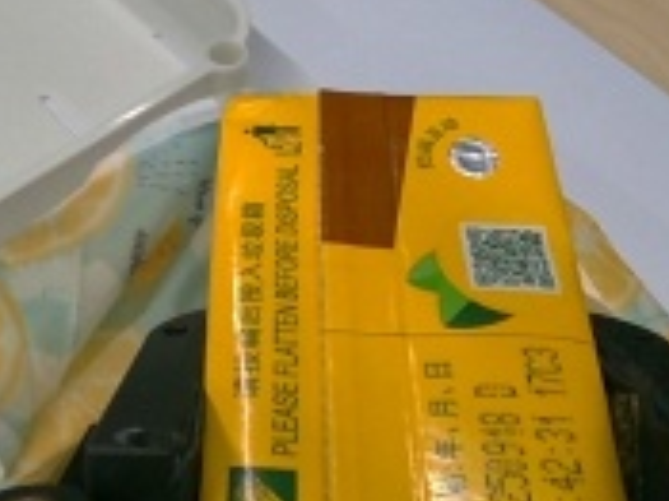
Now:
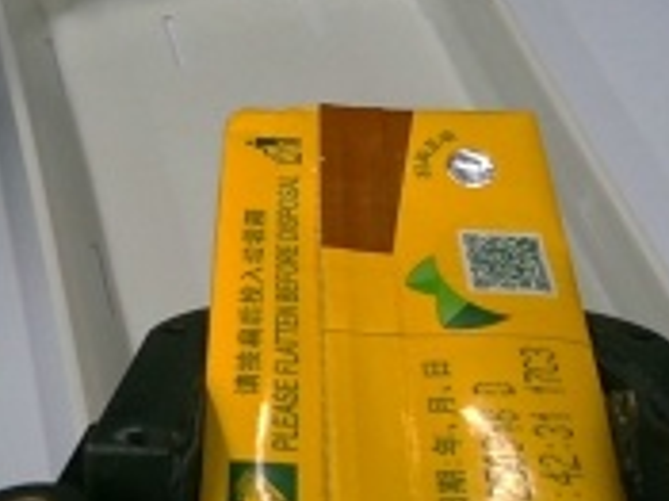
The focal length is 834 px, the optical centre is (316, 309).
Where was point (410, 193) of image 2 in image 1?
moved
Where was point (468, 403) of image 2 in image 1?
moved
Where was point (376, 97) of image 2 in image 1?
out of view
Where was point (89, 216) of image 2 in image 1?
out of view
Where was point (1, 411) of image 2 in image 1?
out of view
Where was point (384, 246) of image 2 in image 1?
moved
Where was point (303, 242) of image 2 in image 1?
moved
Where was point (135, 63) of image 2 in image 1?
out of view
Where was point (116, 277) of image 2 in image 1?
out of view
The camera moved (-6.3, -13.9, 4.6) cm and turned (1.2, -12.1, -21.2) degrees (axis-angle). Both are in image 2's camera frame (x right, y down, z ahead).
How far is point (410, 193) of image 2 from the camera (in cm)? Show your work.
Match in image 1: it moved, so can't triangulate
Estimated depth ≈ 9.6 cm
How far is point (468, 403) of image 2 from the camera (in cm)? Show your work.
Match in image 1: it moved, so can't triangulate
Estimated depth ≈ 8.1 cm
